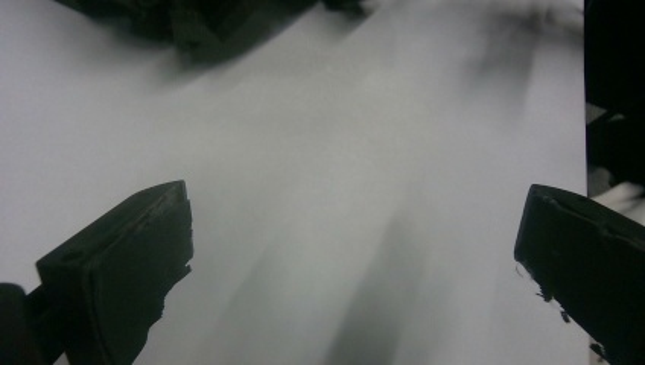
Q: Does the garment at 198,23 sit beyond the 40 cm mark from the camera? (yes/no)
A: No
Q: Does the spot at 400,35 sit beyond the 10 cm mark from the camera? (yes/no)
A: Yes
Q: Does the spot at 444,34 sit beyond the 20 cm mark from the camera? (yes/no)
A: Yes
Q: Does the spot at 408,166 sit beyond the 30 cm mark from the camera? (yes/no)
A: No
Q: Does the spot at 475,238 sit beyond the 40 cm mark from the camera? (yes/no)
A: No
